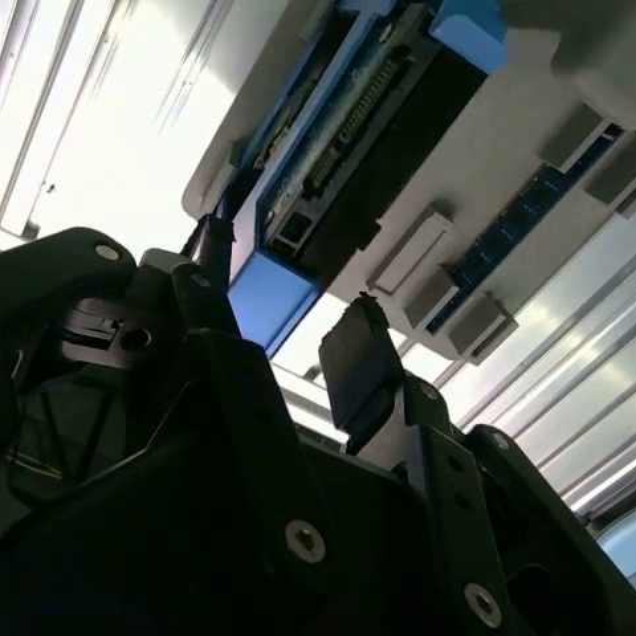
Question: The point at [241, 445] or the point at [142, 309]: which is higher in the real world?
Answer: point at [241, 445]

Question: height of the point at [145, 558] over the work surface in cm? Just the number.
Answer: 24.8

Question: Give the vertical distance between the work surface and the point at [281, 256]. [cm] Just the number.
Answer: 15.6

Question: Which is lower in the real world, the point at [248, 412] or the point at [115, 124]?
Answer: point at [115, 124]

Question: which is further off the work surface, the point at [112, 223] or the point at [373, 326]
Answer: point at [373, 326]

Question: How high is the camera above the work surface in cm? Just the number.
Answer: 28.6

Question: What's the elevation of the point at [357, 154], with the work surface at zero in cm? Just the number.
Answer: 15.5

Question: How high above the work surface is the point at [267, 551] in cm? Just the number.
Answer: 24.9

